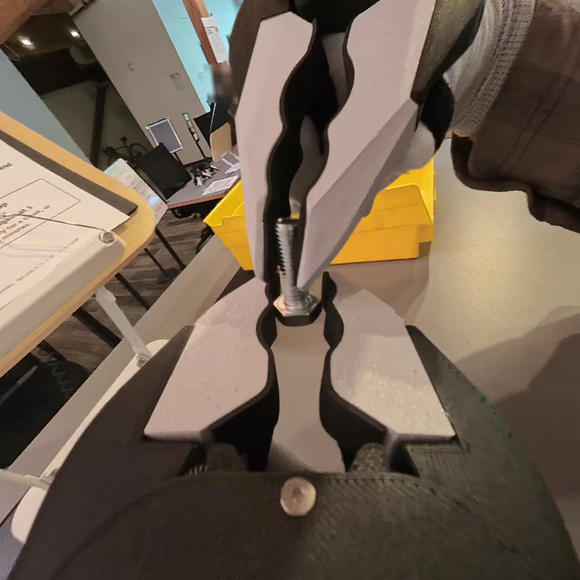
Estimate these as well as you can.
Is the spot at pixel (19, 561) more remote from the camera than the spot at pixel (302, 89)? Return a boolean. false
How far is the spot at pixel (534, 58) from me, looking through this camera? approx. 15.3 centimetres
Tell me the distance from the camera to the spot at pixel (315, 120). approx. 12.6 centimetres
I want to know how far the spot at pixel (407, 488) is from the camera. approx. 4.8 centimetres
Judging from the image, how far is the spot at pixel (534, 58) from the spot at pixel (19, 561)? approx. 26.5 centimetres
